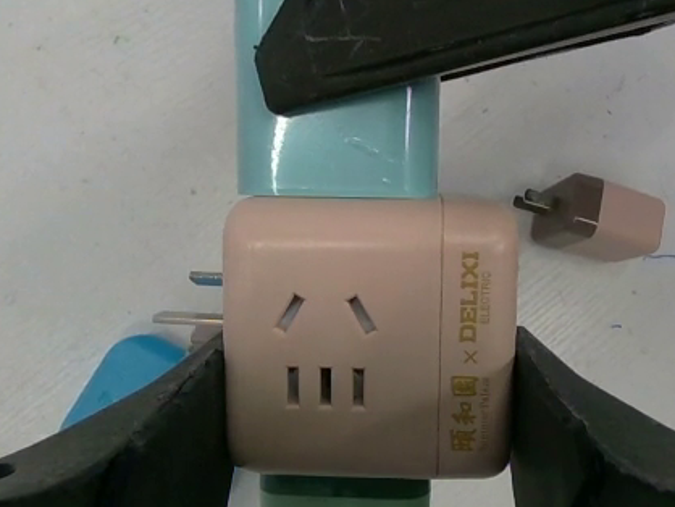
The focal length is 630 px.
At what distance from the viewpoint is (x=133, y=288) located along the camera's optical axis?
27.3 cm

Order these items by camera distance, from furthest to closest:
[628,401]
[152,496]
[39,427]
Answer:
1. [628,401]
2. [39,427]
3. [152,496]

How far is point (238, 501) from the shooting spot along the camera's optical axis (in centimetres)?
26.3

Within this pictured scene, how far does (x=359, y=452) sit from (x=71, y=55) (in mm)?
237

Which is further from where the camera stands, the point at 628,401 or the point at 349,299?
the point at 628,401

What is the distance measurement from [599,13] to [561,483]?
7.2cm

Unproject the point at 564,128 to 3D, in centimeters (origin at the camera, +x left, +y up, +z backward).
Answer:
(-11.2, 6.2, -30.0)

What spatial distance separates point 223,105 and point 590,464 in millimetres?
243

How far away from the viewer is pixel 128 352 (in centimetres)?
25.4

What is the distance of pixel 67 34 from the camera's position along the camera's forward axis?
287mm

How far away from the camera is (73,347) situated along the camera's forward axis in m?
0.268

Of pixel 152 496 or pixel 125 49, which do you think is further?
pixel 125 49

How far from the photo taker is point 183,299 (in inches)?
10.79

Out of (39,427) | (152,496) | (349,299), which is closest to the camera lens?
(152,496)

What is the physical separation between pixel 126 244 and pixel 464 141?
0.157m

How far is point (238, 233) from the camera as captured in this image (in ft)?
0.401

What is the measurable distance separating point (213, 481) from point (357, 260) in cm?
5.0

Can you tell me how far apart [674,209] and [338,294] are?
0.815 feet

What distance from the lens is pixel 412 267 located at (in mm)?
116

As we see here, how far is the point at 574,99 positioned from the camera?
302 mm

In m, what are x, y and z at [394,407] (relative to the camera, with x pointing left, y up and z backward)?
(-0.011, -0.029, -0.121)

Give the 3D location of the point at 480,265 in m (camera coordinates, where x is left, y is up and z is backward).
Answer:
(-0.027, -0.002, -0.115)
